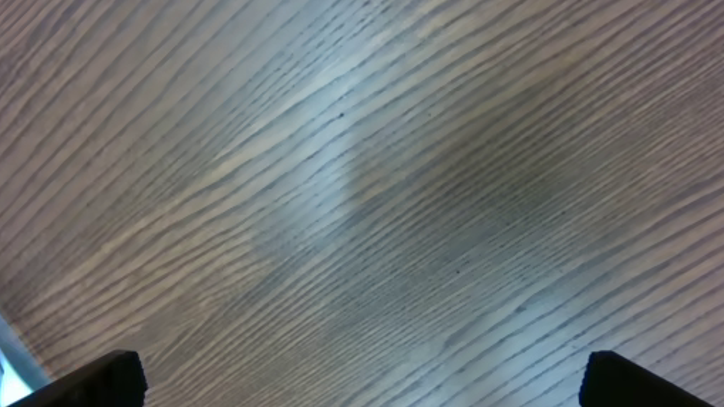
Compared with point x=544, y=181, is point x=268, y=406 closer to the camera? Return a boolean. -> False
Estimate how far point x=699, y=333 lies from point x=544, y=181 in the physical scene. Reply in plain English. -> ~5 inches
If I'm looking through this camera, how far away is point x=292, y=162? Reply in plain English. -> 10 inches or so.
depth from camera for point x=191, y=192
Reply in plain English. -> I'd estimate 11 inches.
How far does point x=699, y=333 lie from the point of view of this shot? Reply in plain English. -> 10 inches or so.
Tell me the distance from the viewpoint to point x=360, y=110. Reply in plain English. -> About 10 inches from the camera.
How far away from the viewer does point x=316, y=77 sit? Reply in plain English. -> It's 10 inches away.
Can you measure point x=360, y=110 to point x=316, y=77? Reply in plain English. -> That's roughly 1 inch.
